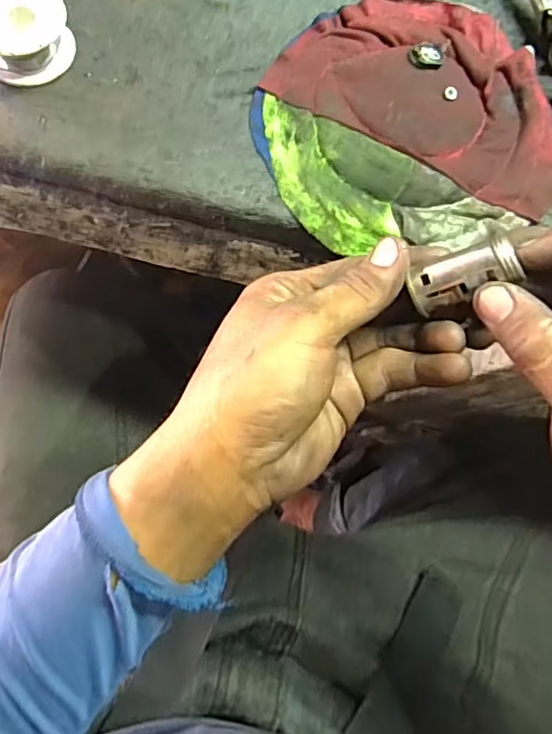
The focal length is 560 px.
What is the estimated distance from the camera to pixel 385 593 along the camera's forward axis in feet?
1.678

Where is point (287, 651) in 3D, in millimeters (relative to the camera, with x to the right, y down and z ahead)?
(3, 191, 472)

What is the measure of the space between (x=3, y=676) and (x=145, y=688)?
0.192m

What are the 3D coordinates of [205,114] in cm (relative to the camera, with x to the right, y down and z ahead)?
(-4.1, -14.9, 30.5)

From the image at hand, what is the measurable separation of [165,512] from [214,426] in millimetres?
41

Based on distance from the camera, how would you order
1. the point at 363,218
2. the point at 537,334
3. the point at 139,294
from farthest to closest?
the point at 139,294, the point at 363,218, the point at 537,334

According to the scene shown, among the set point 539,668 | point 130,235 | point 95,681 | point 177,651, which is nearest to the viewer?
point 95,681

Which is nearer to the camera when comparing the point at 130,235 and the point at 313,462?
the point at 313,462

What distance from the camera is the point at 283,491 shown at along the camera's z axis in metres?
0.259

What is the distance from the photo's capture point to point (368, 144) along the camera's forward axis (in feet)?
0.979

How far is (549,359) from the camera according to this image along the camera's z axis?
23.2cm

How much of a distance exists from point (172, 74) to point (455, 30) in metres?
0.174

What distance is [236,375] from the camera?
0.773 ft

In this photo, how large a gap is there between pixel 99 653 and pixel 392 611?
0.298 metres

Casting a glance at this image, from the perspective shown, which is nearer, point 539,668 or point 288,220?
point 288,220

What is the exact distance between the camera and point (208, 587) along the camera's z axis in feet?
0.866

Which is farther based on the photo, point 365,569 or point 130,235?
point 365,569

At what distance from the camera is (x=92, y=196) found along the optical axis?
309mm

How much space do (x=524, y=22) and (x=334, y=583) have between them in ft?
1.414

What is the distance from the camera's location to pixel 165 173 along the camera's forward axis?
0.292 meters

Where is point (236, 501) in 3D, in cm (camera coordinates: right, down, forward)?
(-1.8, 5.0, 25.0)

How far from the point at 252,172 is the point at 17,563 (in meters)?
0.219

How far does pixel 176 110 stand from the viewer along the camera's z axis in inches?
11.91
